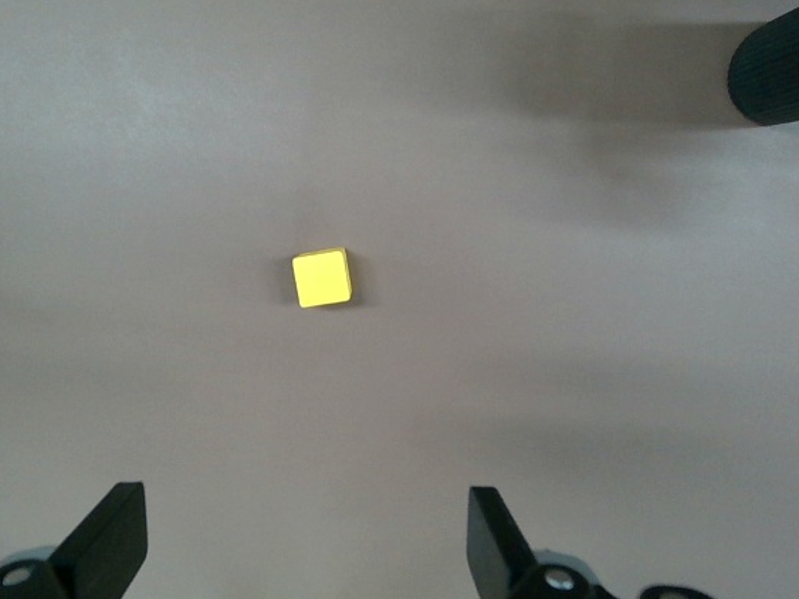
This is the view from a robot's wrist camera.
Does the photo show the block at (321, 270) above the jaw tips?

yes

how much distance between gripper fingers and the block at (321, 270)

15.0 in

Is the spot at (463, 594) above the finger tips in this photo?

no

